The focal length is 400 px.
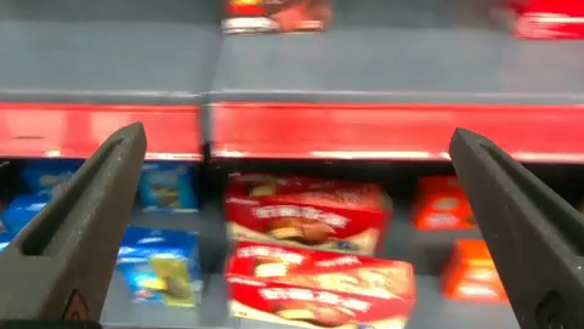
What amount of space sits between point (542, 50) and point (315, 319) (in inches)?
16.65

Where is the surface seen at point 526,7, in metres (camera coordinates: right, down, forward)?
(0.207, -0.139, 0.354)

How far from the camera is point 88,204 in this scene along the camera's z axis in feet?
0.287

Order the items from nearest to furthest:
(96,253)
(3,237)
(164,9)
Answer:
(96,253) → (164,9) → (3,237)

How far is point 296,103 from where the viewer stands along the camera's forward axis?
0.990 ft

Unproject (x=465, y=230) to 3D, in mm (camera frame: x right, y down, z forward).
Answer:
(298, 112, 703)

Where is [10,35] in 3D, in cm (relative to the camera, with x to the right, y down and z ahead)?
(-26.0, -11.9, 35.0)

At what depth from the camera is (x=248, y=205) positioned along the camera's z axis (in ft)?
2.043

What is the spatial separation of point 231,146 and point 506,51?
0.253 meters

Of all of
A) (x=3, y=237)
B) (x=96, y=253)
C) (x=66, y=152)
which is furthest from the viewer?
(x=3, y=237)

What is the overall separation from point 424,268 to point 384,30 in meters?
0.418

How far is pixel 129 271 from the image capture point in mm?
549

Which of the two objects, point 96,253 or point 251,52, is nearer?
point 96,253

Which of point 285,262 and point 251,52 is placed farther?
point 285,262

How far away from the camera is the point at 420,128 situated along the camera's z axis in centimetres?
30.6

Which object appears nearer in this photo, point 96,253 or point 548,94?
point 96,253

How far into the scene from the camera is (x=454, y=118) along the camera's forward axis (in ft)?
0.989

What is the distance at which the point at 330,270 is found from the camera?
0.528m

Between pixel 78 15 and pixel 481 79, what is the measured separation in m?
0.381

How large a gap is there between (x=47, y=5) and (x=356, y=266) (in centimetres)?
47.3

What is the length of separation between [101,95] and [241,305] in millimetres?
374

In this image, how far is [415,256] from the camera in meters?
0.664

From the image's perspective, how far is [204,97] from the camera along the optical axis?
29.9 centimetres
